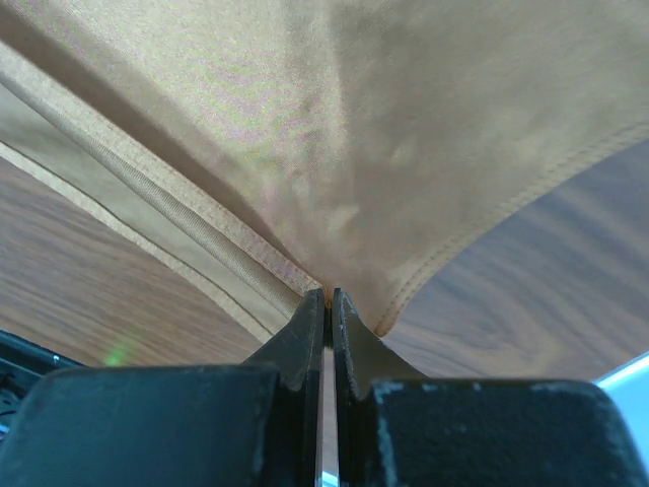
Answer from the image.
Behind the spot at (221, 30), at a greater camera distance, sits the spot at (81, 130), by 0.03 meters.
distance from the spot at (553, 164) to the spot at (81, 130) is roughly 0.19 meters
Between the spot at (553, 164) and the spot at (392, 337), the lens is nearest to the spot at (553, 164).
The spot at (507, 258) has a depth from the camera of 0.17 meters.
